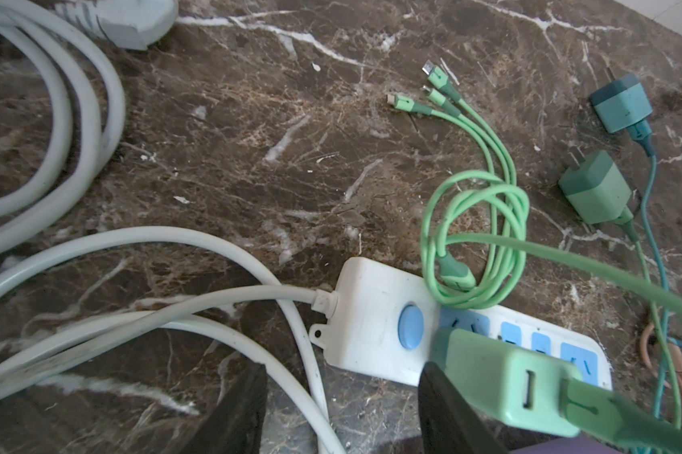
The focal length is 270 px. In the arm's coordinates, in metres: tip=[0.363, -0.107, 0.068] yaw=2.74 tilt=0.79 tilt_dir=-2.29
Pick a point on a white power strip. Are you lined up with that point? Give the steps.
White power strip: pixel (359, 341)
Spot straight below the gripper: (309, 356)
Offset right in the picture ~ 0.019 m
Offset up in the picture ~ 0.008 m
Picture right, in the arm's axes = (cos(yaw), sin(yaw)) = (cos(2.74), sin(2.74)) = (-0.920, 0.391)
Picture up, in the arm's axes = (-sin(yaw), cos(yaw)) = (-0.391, -0.920)
Move = offset right * picture right + offset up * picture up = 0.019 * (-0.920, 0.391) + 0.008 * (-0.391, -0.920) = (-0.021, 0.000) m
Target = tip + move = (0.363, -0.107) + (-0.021, 0.000) = (0.342, -0.107) m
Length of the move = sqrt((-0.021)**2 + 0.000**2) = 0.021 m
Lined up (within 0.02 m)? 0.021 >= 0.02, so no
